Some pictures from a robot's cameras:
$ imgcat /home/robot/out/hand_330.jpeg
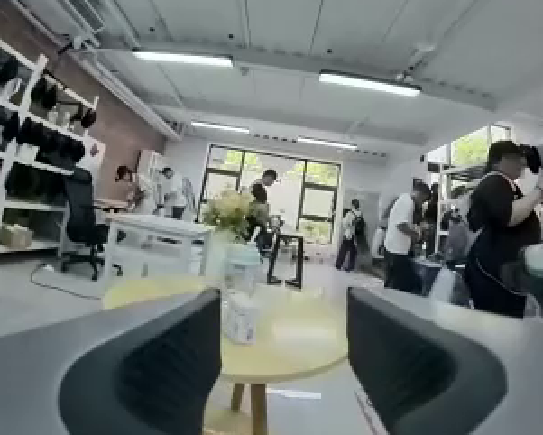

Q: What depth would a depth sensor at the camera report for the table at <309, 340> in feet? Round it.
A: Maybe 2 feet.
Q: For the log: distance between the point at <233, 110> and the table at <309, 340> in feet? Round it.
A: Looks like 16 feet.
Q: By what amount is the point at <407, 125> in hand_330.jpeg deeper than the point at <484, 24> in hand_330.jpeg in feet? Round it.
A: Roughly 9 feet.
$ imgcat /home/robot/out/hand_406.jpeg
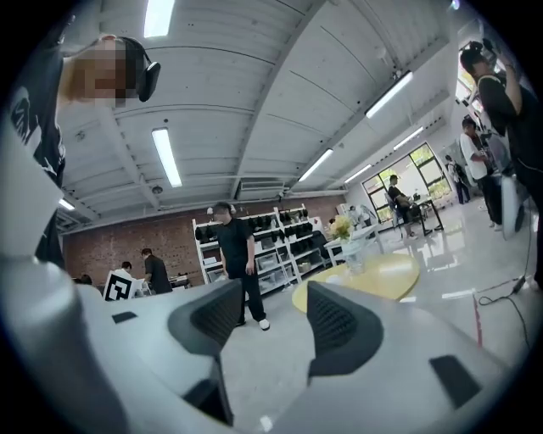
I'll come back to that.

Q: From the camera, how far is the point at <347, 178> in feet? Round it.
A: That's 15 feet.
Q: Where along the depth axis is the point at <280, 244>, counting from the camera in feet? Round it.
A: Its depth is about 10 feet.
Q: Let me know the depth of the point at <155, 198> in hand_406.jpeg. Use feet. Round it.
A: I'd say 8 feet.
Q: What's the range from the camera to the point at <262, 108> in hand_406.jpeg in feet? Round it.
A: Around 5 feet.
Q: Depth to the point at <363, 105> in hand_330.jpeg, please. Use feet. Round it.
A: The camera is 13 feet from the point at <363, 105> in hand_330.jpeg.
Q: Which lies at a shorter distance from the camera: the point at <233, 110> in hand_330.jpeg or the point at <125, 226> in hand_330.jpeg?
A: The point at <125, 226> in hand_330.jpeg is closer to the camera.
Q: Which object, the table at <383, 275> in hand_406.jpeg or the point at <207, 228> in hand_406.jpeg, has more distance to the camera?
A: I think the point at <207, 228> in hand_406.jpeg.
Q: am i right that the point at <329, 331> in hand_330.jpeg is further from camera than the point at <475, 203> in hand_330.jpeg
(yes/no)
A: no
